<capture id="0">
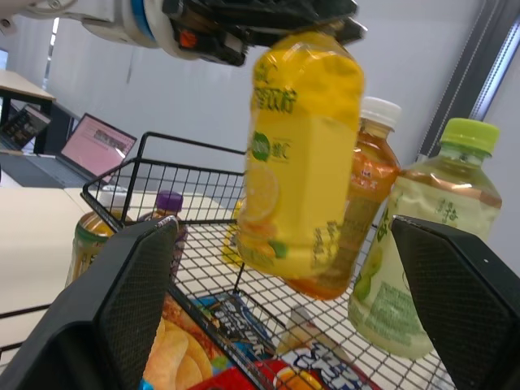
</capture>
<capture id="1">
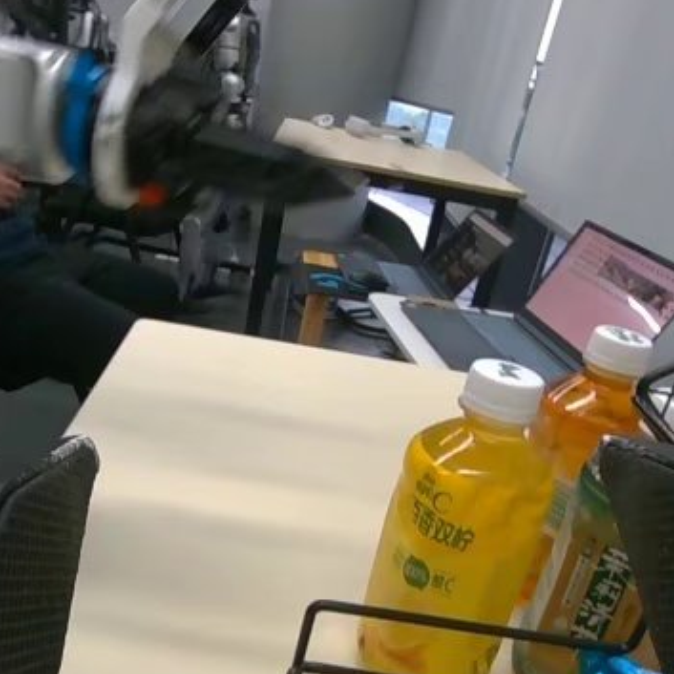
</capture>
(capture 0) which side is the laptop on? Left.
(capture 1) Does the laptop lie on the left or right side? Right.
